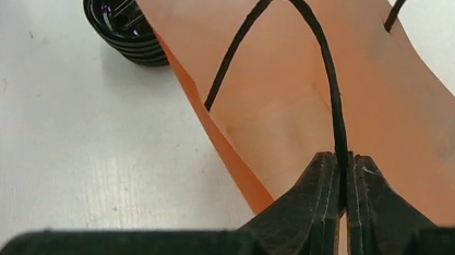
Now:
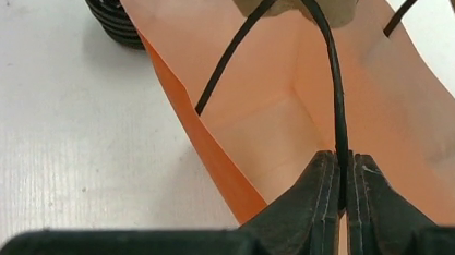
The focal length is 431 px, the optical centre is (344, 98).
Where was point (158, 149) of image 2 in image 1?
[181, 163]
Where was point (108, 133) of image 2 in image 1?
[133, 152]
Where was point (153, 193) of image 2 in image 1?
[179, 206]
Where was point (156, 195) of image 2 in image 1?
[182, 208]
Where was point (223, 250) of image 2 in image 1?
on the gripper
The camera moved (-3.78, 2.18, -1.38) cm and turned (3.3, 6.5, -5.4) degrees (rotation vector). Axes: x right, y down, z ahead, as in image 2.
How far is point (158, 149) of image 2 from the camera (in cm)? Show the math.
Same point in image 1: (181, 163)
Lens distortion: small
Without the rotation = (181, 163) rotated by (-3.3, -6.5, 5.4) degrees = (113, 174)
Disparity in x = 113 - 158 = -45 px
Pixels from centre = 113 - 344 = -231 px
Depth = (focal length · move right - pixels from centre · move ahead) / disparity = (431 · (-3.78) - (-231) · (-1.38)) / (-45) = (-1629.18 - 318.78) / (-45) = -1947.96 / (-45) = 43.3 cm
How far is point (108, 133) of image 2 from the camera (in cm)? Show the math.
Same point in image 1: (133, 152)
Lens distortion: small
Without the rotation = (133, 152) rotated by (-3.3, -6.5, 5.4) degrees = (61, 158)
Disparity in x = 61 - 108 = -47 px
Pixels from centre = 61 - 344 = -283 px
Depth = (focal length · move right - pixels from centre · move ahead) / disparity = (431 · (-3.78) - (-283) · (-1.38)) / (-47) = (-1629.18 - 390.54) / (-47) = -2019.72 / (-47) = 43.0 cm
